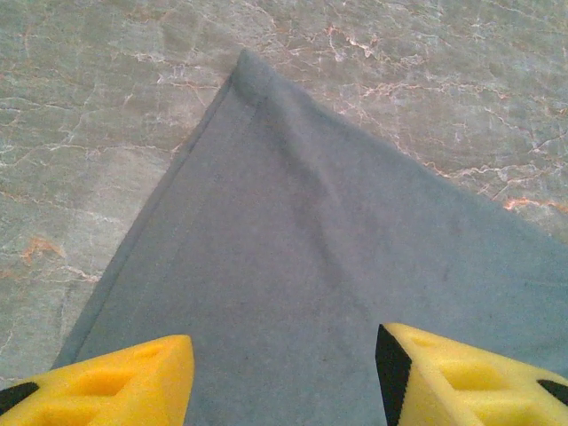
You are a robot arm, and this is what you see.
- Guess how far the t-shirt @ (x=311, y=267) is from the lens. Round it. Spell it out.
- Twenty-two centimetres
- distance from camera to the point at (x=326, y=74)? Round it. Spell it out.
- Twenty-four centimetres
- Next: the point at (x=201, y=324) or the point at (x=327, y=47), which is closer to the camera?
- The point at (x=201, y=324)
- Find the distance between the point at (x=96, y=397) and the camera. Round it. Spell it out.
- Six centimetres
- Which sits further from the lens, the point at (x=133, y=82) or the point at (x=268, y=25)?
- The point at (x=268, y=25)
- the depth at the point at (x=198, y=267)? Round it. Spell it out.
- Twenty centimetres
